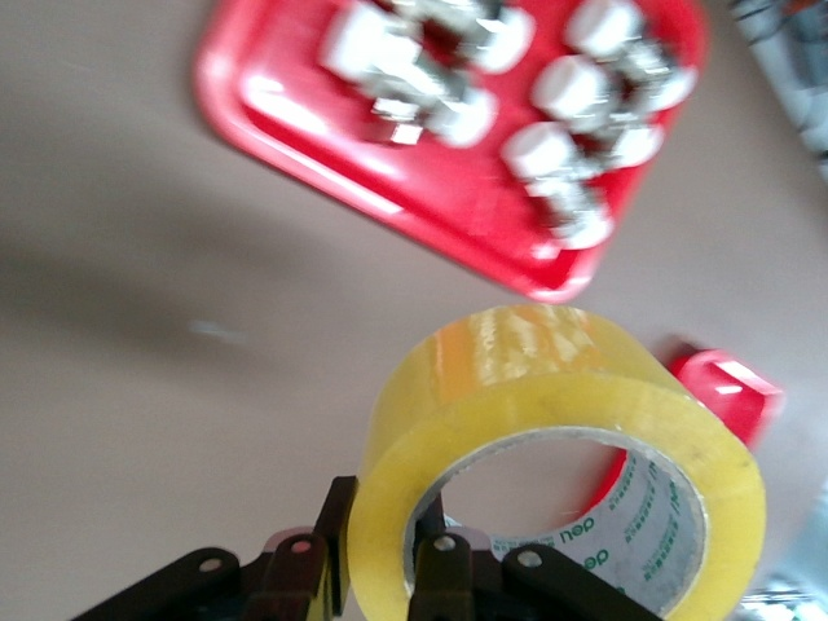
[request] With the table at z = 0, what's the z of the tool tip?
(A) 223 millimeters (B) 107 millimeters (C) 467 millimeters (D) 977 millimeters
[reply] (A)
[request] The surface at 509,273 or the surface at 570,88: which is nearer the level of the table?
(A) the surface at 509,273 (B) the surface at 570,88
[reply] (A)
